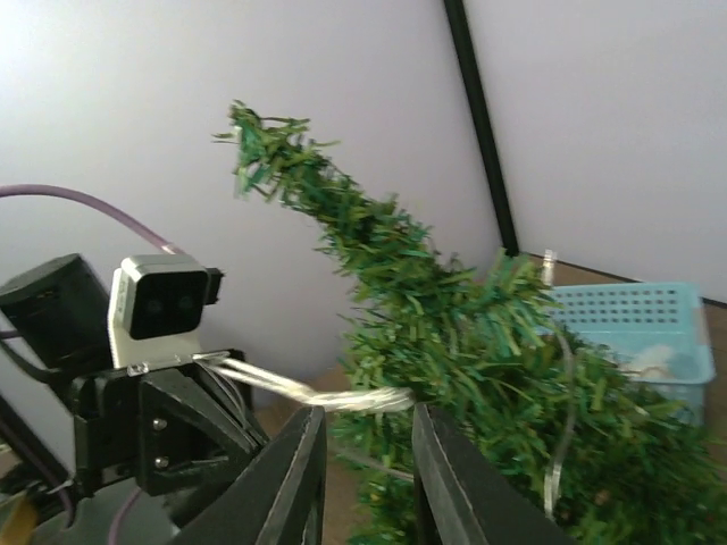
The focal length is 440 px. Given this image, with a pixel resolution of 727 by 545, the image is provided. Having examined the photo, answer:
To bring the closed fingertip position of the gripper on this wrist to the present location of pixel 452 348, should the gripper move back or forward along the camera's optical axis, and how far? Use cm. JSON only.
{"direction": "forward", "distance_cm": 8.1}

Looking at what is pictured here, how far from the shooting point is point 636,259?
0.791m

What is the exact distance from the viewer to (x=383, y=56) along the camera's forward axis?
83.8 centimetres

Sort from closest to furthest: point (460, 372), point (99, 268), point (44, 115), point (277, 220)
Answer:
point (460, 372)
point (44, 115)
point (99, 268)
point (277, 220)

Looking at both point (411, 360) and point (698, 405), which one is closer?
point (411, 360)

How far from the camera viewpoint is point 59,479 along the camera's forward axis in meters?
0.770

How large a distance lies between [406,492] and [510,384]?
72 millimetres

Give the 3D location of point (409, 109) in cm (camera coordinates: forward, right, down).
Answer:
(88.9, 9.7, -32.8)

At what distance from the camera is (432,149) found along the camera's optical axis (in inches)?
36.75

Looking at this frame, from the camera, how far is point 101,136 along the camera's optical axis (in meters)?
0.668

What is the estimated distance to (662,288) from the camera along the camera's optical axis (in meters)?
0.623

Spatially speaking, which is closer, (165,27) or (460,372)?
(460,372)

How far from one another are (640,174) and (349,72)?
0.528 metres

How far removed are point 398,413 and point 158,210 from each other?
25.96 inches

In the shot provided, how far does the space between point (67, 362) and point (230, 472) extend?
0.154m

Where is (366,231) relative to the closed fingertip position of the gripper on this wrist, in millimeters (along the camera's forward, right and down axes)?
(77, 0, -50)

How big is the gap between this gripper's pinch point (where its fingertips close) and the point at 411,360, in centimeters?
9.0

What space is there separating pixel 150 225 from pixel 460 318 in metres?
0.678

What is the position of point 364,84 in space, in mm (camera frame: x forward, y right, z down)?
(835, 5, -355)

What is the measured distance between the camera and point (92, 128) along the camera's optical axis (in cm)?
66.0

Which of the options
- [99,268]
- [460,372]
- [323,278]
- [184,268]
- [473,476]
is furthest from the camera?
[323,278]

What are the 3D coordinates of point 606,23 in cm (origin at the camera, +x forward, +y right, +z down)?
(64.1, 35.8, -36.5)

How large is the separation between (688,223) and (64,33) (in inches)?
37.86

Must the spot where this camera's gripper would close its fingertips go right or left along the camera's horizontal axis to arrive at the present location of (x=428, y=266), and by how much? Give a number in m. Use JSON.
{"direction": "right", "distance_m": 0.026}

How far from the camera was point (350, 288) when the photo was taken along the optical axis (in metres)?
0.926

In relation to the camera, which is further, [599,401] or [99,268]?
[99,268]

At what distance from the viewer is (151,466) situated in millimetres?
231
